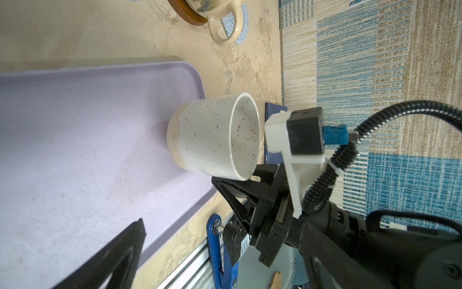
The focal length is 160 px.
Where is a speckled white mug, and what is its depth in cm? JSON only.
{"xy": [214, 128], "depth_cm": 15.5}
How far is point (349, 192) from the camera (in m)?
0.567
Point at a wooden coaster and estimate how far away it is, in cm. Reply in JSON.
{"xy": [190, 14], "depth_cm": 24.8}
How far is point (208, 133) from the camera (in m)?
0.158
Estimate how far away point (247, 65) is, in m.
0.396
